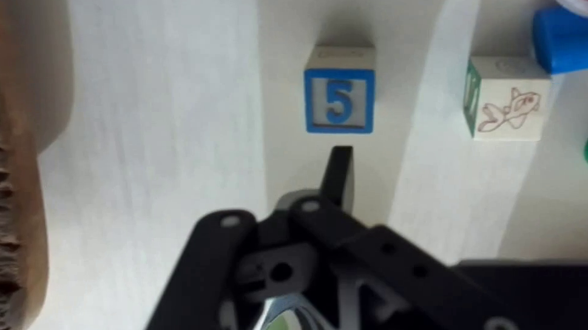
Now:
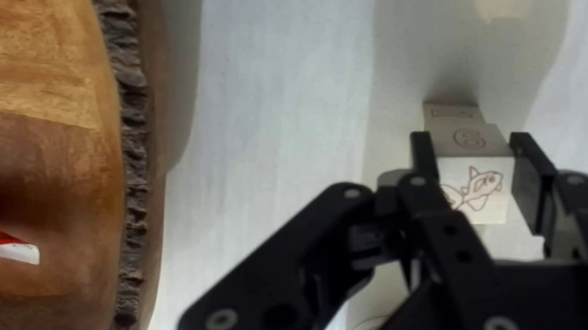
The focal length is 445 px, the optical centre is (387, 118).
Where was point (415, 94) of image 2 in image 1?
[307, 36]
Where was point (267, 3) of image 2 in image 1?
out of view
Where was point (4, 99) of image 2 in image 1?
out of view
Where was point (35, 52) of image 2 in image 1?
out of view
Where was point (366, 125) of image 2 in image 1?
[260, 72]
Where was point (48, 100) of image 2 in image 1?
out of view
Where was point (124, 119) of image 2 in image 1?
out of view
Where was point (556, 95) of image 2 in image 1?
[454, 31]
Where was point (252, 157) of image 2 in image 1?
[146, 114]
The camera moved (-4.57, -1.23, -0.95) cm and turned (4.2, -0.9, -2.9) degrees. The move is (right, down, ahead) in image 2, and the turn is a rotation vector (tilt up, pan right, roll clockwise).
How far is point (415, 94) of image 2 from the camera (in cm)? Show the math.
In image 1: (307, 36)
Lens distortion: small
With the camera's turn undone = (307, 36) rotated by (-4.2, 0.9, 2.9) degrees = (318, 66)
Parallax in x = 318 − 415 = -97 px
Pixels from centre = 318 − 387 = -69 px
Depth = (focal length × move right − pixels from centre × move ahead) ÷ parallax = (445 × (-4.57) − (-69) × (-0.95)) ÷ (-97) = (-2033.65 − 65.55) ÷ (-97) = -2099.2 ÷ (-97) = 21.6 cm
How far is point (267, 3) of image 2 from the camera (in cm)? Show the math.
In image 1: out of view, so can't triangulate
Depth ≈ 20.0 cm
